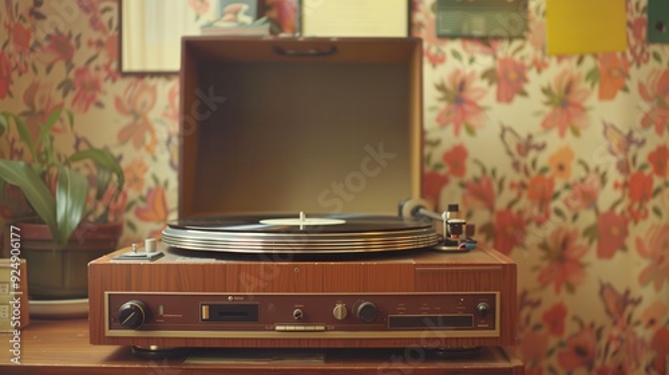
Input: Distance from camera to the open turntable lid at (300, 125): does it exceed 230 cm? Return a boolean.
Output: false
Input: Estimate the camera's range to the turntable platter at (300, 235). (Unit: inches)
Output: 38.1 in
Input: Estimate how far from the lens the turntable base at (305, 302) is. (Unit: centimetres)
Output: 95.3 cm
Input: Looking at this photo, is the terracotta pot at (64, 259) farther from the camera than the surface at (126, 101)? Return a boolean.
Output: false
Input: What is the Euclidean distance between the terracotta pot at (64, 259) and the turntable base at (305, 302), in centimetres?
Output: 39.0 cm
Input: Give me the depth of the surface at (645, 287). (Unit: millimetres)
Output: 1358 mm
